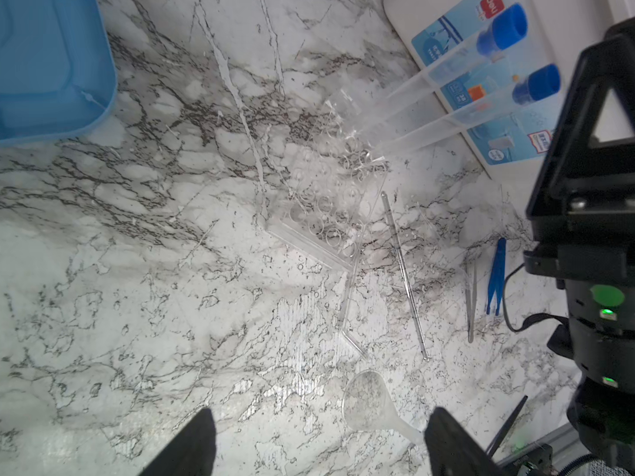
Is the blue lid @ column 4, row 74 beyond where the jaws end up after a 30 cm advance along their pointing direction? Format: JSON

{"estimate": false}

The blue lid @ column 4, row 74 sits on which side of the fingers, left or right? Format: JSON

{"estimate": "left"}

